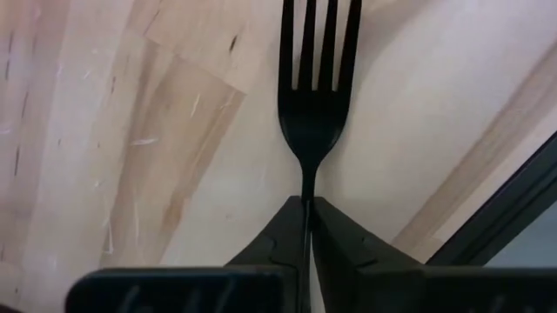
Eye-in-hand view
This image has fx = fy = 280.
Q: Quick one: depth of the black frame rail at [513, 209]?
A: Approximately 102 millimetres.
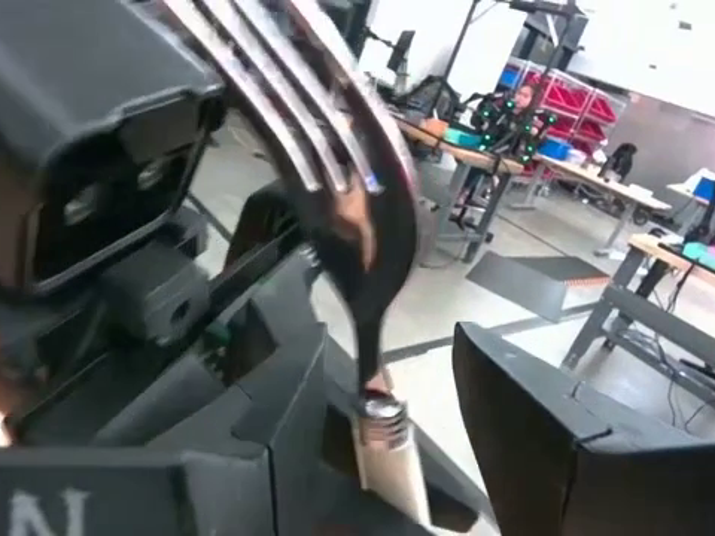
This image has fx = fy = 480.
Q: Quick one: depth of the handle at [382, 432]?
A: Approximately 116 millimetres.
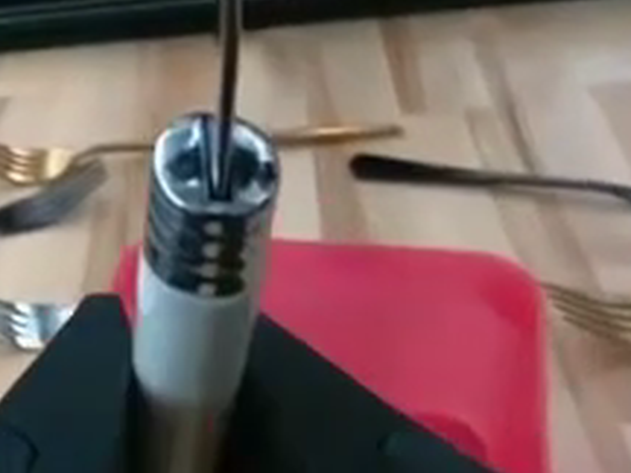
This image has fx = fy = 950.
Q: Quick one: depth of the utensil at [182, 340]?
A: Approximately 80 millimetres.
